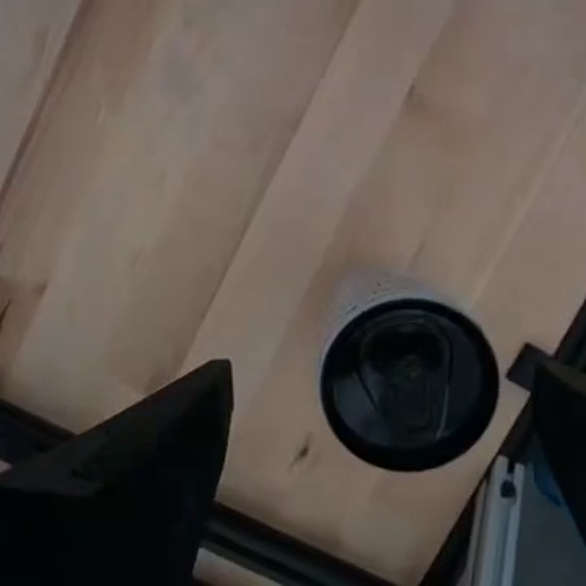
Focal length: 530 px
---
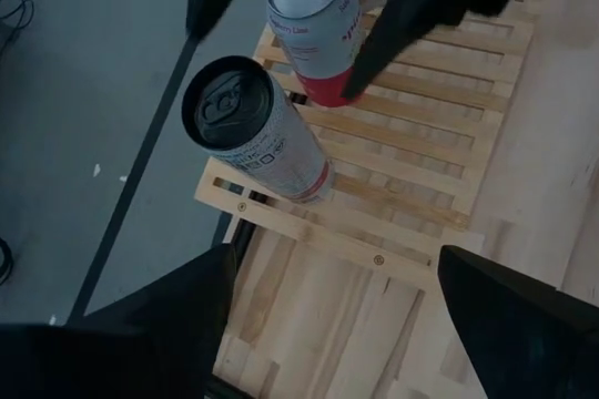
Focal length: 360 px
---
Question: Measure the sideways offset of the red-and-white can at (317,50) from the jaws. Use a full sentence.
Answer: The lateral move that lines the hand up with the red-and-white can at (317,50) is 0.7 centimetres to the left.

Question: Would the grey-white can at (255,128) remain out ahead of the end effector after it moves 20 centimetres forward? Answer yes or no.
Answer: No

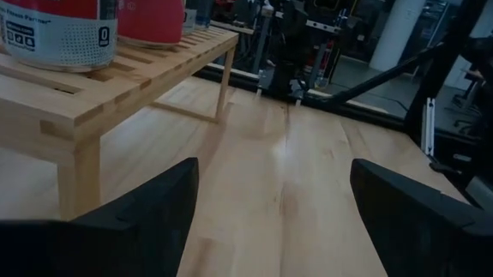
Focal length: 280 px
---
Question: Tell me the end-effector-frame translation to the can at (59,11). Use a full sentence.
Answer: From the current fingertip position, the can at (59,11) is reached by moving 10.9 centimetres to the left, 6.2 centimetres up and 5.4 centimetres forward.

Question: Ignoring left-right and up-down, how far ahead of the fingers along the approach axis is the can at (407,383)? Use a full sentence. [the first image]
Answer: Only counting the approach direction, the can at (407,383) is forward of the fingertip plane by 5.1 centimetres.

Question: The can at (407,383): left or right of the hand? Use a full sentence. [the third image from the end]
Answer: The side of the gripper that the can at (407,383) is on is the right.

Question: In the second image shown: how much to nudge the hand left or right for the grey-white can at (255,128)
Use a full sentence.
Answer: I need to move sideways to line up with the grey-white can at (255,128), and the move is 4.0 centimetres to the left.

